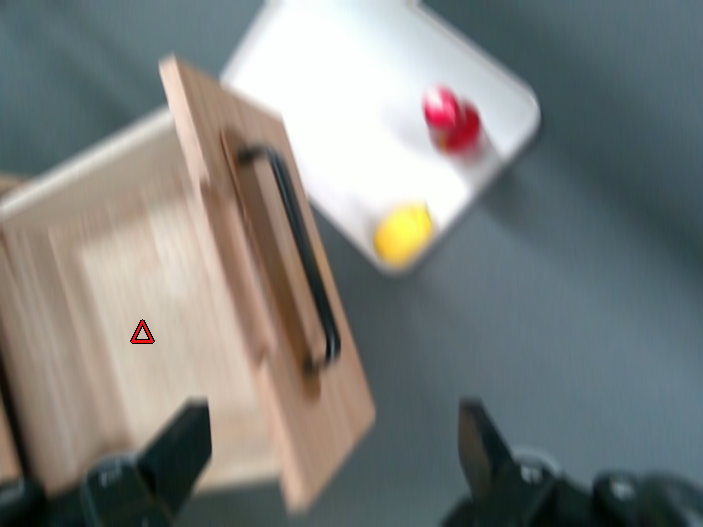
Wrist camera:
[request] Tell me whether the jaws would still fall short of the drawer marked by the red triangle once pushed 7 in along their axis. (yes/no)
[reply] yes
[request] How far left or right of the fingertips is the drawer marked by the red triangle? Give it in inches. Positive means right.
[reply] -8.4
